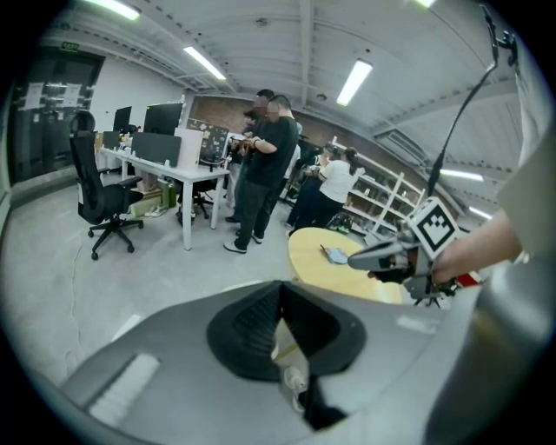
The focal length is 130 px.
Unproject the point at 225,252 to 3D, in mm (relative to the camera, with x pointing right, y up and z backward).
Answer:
(-579, -387, -1319)

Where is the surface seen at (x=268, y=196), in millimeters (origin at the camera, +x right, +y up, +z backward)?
(-109, 200, -1324)

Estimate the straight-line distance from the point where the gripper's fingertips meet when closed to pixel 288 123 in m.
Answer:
1.06

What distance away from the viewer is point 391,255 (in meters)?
0.18

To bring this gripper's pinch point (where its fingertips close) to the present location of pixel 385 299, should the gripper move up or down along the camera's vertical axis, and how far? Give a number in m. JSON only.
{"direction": "down", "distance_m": 0.269}

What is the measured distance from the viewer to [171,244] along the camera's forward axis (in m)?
1.10

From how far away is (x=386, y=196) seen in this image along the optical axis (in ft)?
10.77

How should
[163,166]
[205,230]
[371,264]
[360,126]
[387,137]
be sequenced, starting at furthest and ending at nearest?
[360,126]
[387,137]
[205,230]
[163,166]
[371,264]

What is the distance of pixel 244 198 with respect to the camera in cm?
117.0

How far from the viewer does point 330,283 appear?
1.323 ft

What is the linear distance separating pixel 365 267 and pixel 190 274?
122.8 cm

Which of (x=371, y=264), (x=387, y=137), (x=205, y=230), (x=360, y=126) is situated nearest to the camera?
(x=371, y=264)

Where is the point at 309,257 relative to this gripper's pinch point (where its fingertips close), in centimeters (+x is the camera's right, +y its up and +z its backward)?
(11.4, -11.4, -39.9)

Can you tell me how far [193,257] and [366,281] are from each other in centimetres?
134.6

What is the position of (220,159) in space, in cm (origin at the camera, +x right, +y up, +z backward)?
(-56.7, 54.5, -113.4)

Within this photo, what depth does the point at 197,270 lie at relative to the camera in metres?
0.99

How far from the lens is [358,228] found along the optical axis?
3255 millimetres

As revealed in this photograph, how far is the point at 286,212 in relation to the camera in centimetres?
303.8

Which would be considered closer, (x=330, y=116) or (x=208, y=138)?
(x=208, y=138)

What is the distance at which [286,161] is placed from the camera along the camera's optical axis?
1075mm

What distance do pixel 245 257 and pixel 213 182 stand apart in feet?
3.78

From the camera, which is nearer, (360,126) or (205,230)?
(205,230)

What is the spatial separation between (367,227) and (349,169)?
2745 millimetres

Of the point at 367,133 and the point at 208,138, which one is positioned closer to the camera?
the point at 208,138

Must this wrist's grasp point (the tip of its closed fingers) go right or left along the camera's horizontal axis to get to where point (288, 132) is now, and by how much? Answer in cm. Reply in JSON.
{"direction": "right", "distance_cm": 6.2}

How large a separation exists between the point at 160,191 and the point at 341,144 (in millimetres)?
4055

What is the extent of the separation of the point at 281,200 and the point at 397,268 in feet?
11.71
